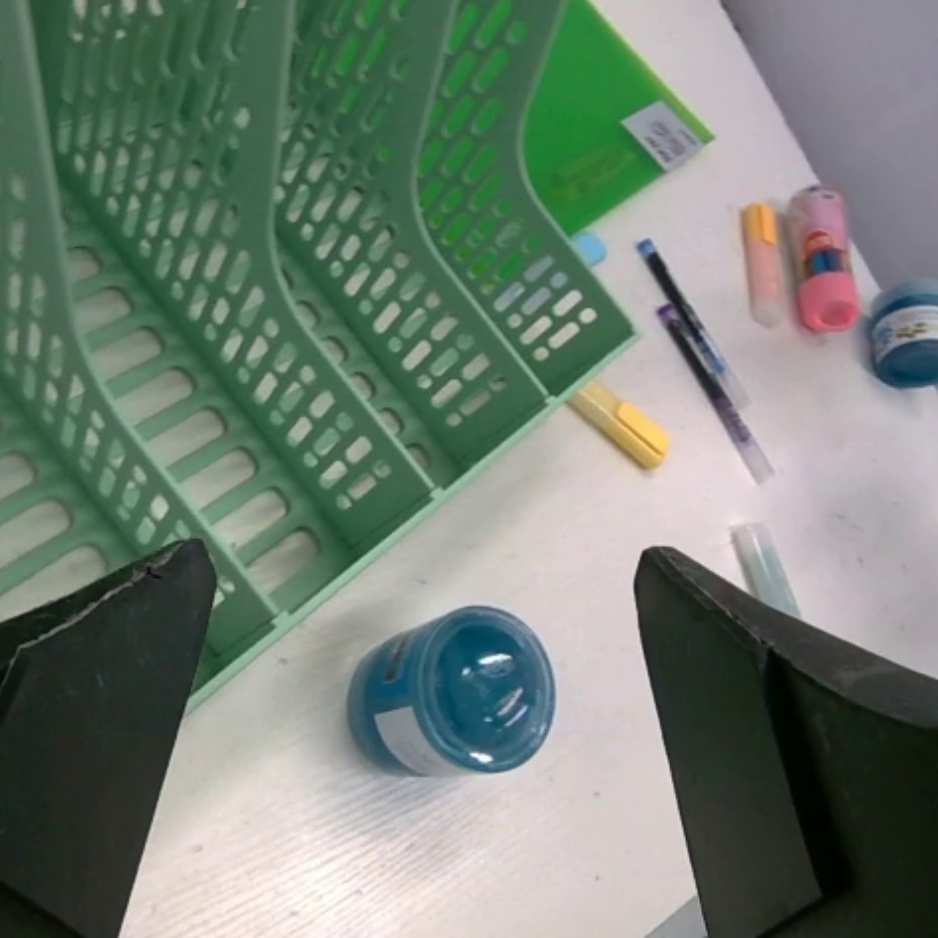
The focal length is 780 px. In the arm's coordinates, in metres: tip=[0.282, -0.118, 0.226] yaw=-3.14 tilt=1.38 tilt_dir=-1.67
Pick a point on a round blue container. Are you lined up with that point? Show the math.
Round blue container: pixel (456, 696)
Going straight down, the gripper lands at: (245, 681)
Offset right in the image ~ 0.087 m
Offset up in the image ~ 0.008 m
Image right, in the arm's axes = (cos(yaw), sin(yaw)) = (cos(-3.14), sin(-3.14)) = (-1.000, -0.002)
Image up, in the arm's axes = (-sin(yaw), cos(yaw)) = (0.002, -1.000)
Move = offset right * image right + offset up * image up = 0.087 * (-1.000, -0.002) + 0.008 * (0.002, -1.000) = (-0.087, -0.008) m
Goal = tip + move = (0.282, -0.118) + (-0.087, -0.008) = (0.195, -0.126) m
Length of the move = sqrt((-0.087)**2 + (-0.008)**2) = 0.087 m
Lined up (within 0.02 m)? 0.087 >= 0.02, so no
